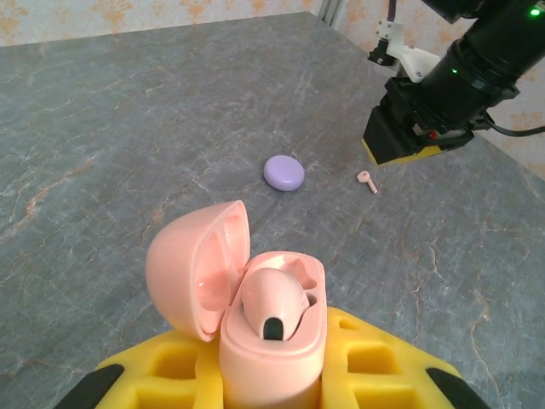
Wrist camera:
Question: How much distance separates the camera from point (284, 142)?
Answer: 45.3 centimetres

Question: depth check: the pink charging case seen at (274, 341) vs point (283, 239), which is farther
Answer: Point (283, 239)

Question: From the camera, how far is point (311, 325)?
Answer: 6.4 centimetres

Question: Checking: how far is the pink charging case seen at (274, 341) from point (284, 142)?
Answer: 41.0 centimetres

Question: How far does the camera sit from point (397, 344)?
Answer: 6.9 centimetres

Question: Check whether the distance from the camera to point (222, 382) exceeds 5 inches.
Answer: No

